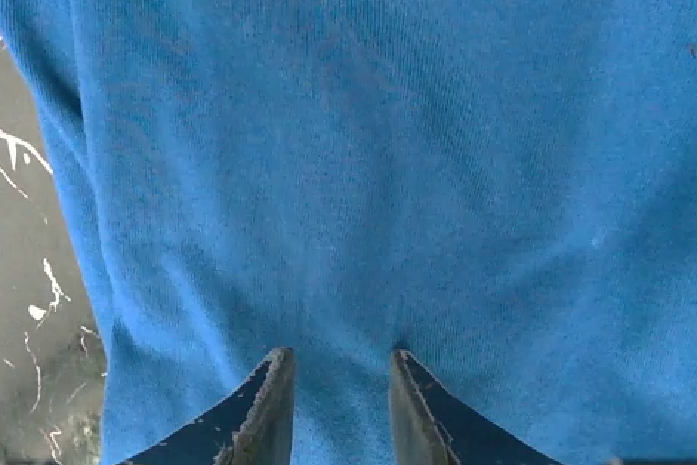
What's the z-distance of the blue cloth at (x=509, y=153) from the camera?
12.5 cm
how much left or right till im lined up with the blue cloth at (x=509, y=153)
right by 3.7 cm
